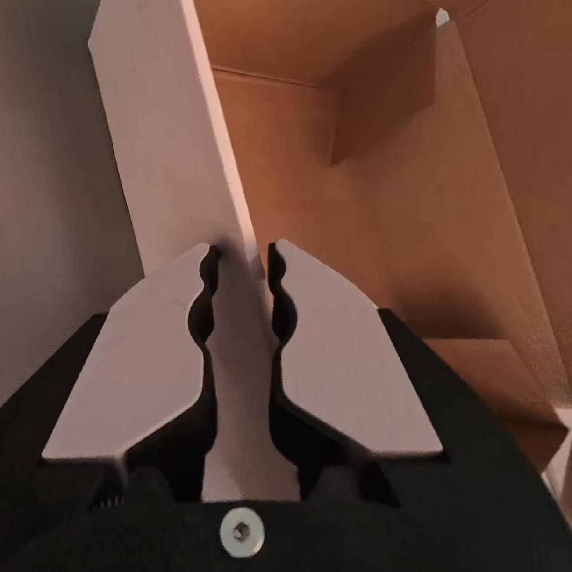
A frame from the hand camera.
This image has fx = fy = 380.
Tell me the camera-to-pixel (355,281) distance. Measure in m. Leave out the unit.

0.321

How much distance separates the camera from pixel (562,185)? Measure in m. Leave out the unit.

0.254

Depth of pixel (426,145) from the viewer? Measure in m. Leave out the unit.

0.308

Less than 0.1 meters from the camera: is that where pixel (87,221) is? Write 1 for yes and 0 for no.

0

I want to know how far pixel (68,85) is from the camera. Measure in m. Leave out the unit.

0.197

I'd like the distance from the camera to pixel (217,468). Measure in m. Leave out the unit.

0.184

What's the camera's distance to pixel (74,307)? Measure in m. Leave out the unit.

0.182

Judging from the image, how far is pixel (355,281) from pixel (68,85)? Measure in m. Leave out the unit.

0.244

